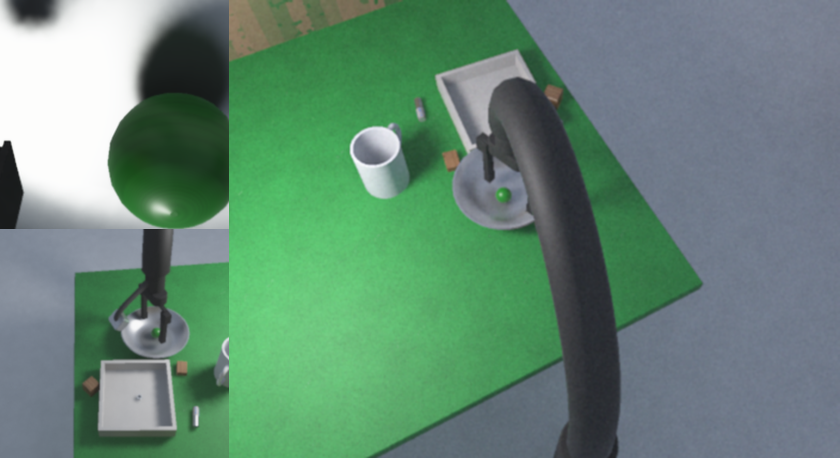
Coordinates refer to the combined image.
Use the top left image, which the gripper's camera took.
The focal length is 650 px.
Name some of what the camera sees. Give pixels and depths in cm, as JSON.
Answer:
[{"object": "ball", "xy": [174, 161], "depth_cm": 12.5}]

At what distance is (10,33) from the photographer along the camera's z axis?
13.9cm

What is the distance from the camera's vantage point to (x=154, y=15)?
0.435 feet

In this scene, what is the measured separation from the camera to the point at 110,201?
17.4 centimetres

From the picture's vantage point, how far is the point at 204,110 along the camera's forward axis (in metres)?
0.131

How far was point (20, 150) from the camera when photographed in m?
0.163
